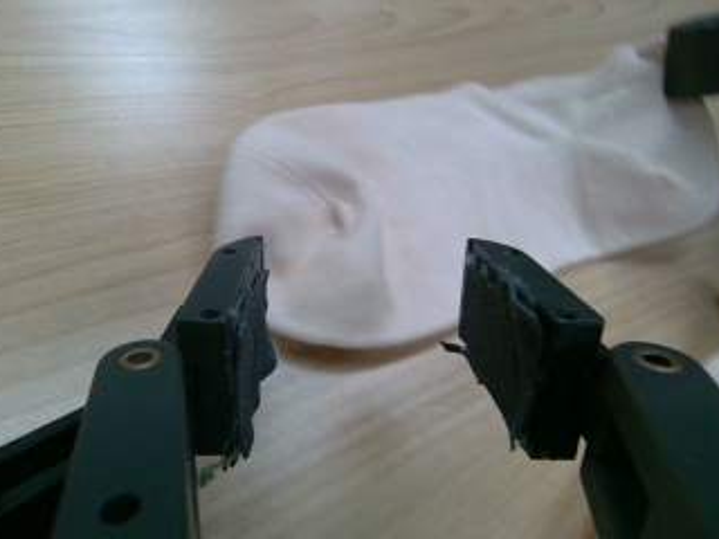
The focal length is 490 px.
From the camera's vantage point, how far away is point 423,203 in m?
0.164

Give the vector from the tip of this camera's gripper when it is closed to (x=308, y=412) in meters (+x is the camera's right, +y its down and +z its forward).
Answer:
(-0.012, 0.027, 0.003)

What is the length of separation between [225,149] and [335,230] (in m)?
0.048

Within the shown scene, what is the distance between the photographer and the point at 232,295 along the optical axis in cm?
7.7

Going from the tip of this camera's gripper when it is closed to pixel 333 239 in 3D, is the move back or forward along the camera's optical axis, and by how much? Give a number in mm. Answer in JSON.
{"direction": "forward", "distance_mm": 20}

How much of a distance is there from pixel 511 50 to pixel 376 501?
0.225m

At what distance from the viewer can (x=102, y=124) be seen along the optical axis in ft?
0.469

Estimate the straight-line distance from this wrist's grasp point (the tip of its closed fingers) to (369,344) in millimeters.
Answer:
17

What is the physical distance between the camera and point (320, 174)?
0.144 metres

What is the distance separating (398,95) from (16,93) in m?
0.135

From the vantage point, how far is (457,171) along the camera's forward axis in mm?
177

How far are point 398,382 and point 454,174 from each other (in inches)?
3.26

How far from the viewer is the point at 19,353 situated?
101mm

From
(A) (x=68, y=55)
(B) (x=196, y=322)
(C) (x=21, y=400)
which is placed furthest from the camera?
(A) (x=68, y=55)

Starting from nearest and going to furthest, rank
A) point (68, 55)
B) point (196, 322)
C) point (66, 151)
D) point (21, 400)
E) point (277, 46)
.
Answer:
point (196, 322) → point (21, 400) → point (66, 151) → point (68, 55) → point (277, 46)

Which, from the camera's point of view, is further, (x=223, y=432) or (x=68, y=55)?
(x=68, y=55)

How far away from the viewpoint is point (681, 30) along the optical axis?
0.168 m

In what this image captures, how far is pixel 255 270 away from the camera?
0.091 metres

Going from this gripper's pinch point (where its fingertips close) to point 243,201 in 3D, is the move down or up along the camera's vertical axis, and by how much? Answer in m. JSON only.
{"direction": "up", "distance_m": 0.026}

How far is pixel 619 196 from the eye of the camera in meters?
0.189

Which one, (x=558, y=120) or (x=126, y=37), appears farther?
(x=558, y=120)

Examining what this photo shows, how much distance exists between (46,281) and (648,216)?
200 millimetres

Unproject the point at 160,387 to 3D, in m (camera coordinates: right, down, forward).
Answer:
(-0.026, 0.016, 0.062)

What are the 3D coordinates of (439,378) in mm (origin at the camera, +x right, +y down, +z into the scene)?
(21, 29, 133)

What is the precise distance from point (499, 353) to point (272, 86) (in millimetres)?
134

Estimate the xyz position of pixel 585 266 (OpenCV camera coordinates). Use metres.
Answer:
(0.078, -0.001, 0.177)

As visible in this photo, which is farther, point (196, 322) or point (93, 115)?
point (93, 115)
